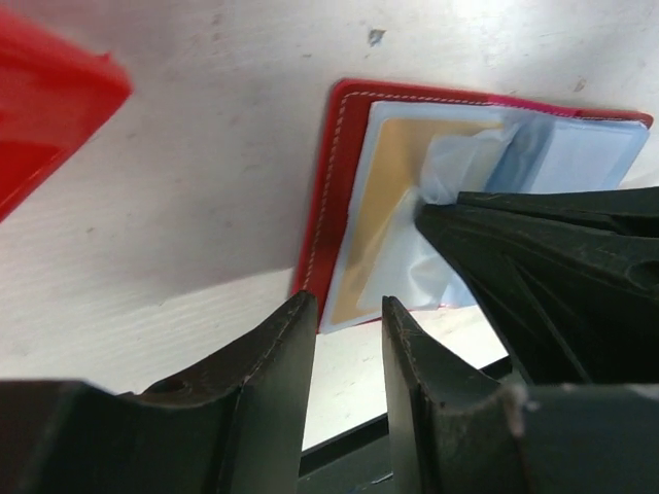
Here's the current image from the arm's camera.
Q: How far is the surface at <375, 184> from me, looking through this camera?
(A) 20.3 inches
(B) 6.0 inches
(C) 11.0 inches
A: (B) 6.0 inches
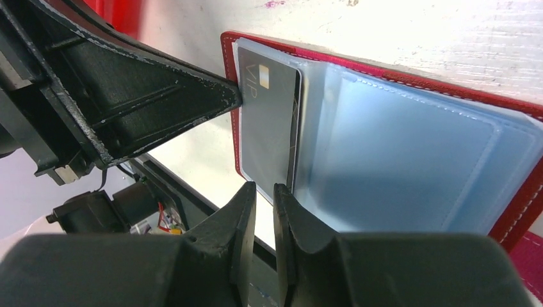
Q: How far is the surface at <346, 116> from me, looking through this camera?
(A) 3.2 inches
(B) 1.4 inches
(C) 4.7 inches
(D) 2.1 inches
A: (C) 4.7 inches
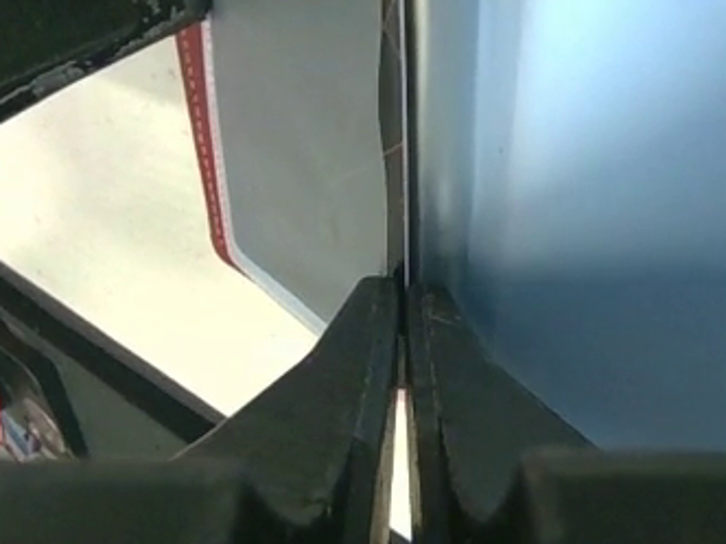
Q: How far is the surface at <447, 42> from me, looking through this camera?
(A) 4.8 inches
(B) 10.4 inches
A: (A) 4.8 inches
